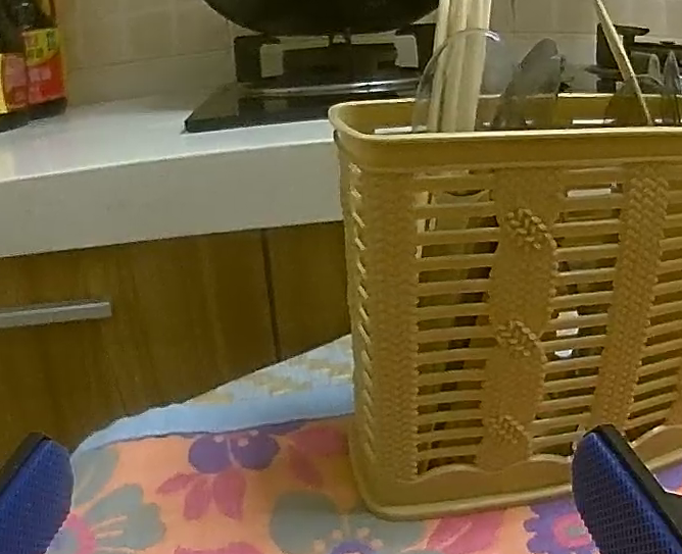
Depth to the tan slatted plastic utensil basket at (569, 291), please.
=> I'd estimate 0.196 metres.
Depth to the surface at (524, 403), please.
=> I'd estimate 0.213 metres.
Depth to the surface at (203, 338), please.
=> I'd estimate 0.417 metres.
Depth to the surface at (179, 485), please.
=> I'd estimate 0.250 metres.
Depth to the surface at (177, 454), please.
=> I'd estimate 0.268 metres.
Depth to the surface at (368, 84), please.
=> I'd estimate 0.572 metres.
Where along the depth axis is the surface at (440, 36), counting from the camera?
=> About 0.229 metres from the camera.
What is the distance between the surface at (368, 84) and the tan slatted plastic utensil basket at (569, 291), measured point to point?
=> Roughly 0.423 metres.
